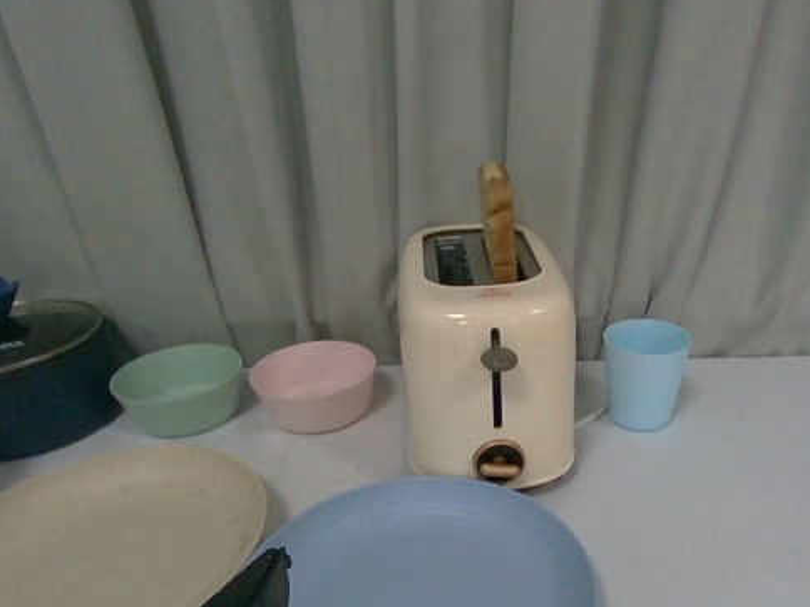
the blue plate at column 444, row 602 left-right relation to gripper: left
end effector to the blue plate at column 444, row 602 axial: 234 mm
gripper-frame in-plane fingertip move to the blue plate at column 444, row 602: left: 33 mm and down: 260 mm
